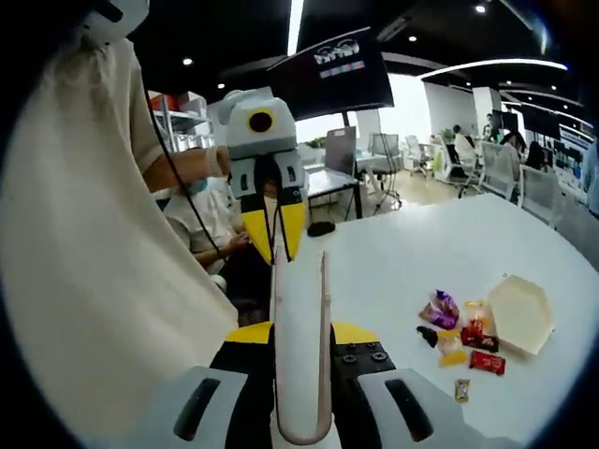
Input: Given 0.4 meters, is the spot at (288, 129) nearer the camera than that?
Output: yep
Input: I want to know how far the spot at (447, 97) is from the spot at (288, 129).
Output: 6.321 meters
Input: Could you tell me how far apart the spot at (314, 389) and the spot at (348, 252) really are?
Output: 0.392 meters
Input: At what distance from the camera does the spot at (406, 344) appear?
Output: 0.271 meters
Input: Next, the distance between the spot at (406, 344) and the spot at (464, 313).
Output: 0.147 meters
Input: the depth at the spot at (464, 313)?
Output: 0.274 meters
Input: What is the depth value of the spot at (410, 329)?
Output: 0.295 meters
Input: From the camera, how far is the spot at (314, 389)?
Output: 0.238 meters
